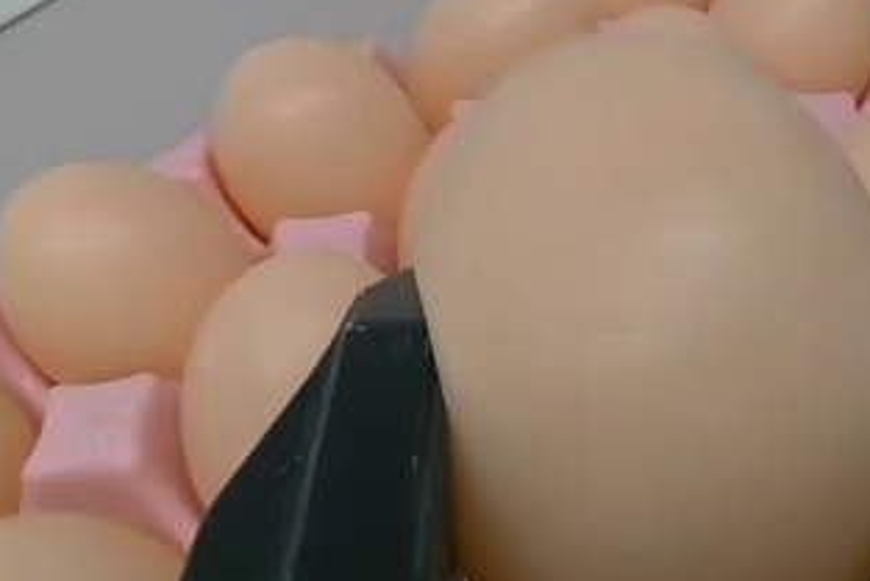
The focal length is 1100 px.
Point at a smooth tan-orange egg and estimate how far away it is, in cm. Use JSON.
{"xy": [318, 134], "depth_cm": 19.8}
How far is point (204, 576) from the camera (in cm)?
6.5
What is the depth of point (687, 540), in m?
0.07
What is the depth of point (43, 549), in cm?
13.3
